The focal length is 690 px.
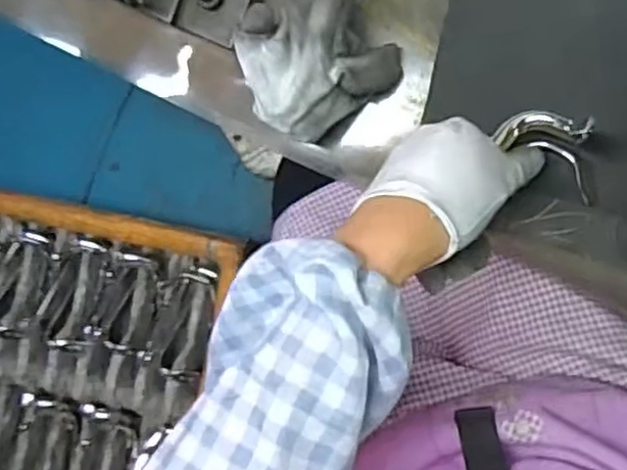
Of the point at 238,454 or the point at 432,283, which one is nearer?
the point at 238,454

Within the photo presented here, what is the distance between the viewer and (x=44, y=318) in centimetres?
80.4

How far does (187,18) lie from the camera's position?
0.463m

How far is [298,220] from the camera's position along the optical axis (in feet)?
2.032

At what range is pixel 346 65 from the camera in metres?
0.402

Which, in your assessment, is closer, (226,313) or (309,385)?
(309,385)

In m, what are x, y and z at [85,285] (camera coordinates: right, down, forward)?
(-0.249, 0.056, 0.816)

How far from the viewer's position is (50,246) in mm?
832

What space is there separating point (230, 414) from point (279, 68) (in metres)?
0.195

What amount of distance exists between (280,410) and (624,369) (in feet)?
0.839

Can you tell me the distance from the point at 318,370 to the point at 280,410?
0.080ft

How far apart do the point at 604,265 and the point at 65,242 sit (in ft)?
2.003

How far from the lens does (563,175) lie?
411 millimetres

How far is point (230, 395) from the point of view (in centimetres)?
33.9

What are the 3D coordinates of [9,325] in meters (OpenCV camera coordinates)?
(-0.332, 0.100, 0.828)

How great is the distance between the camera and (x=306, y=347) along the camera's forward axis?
0.328 m

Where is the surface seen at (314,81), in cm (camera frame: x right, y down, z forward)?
(0.1, -9.0, 40.2)

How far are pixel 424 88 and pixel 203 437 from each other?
0.812 ft

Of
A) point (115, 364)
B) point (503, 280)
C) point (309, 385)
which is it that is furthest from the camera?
point (115, 364)

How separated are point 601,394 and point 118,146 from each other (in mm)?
1176

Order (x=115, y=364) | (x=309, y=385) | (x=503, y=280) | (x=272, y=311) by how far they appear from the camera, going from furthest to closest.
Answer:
(x=115, y=364) > (x=503, y=280) > (x=272, y=311) > (x=309, y=385)

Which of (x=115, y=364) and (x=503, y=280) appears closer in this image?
(x=503, y=280)

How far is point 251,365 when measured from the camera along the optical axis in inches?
13.25
